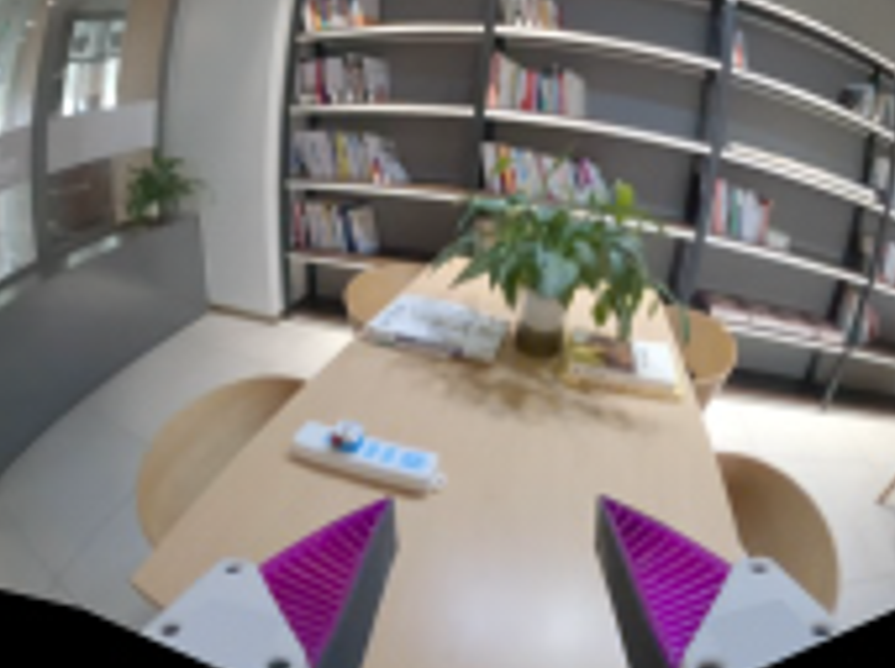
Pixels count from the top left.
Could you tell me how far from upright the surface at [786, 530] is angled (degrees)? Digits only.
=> 19
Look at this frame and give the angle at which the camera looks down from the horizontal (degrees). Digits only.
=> 27
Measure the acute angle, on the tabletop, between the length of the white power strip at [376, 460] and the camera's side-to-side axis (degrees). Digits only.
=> 15
